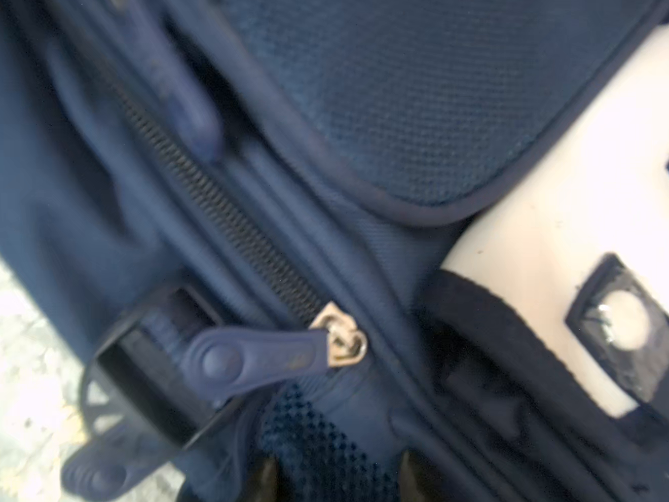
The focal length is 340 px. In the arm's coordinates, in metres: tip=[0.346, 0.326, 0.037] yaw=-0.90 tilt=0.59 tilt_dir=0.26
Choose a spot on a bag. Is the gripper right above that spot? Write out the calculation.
Bag: pixel (400, 110)
Where the gripper would land: (333, 470)
Offset right in the picture ≈ 0.007 m
Offset up in the picture ≈ 0.081 m
Picture right, in the arm's axes = (cos(yaw), sin(yaw)) = (cos(-0.90), sin(-0.90)) = (0.622, -0.783)
Picture up, in the arm's axes = (-sin(yaw), cos(yaw)) = (0.783, 0.622)
Move = offset right × picture right + offset up × picture up = 0.007 × (0.622, -0.783) + 0.081 × (0.783, 0.622) = (0.068, 0.045) m
Target = tip + move = (0.346, 0.326) + (0.068, 0.045) = (0.414, 0.371) m
Length of the move = √(0.068² + 0.045²) = 0.082 m
Lined up (within 0.02 m)? 0.082 ≥ 0.02, so no
